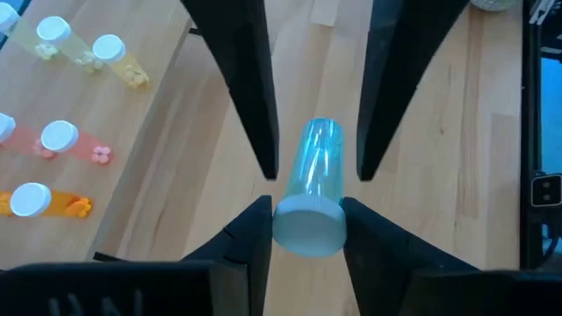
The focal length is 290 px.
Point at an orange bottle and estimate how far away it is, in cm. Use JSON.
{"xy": [33, 201], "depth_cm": 22.3}
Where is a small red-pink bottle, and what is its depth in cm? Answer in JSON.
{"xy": [63, 140], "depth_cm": 23.8}
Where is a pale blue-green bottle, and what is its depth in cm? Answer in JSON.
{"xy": [309, 216], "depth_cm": 9.6}
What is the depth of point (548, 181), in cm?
40.3
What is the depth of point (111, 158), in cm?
29.6
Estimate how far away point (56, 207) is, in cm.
24.2
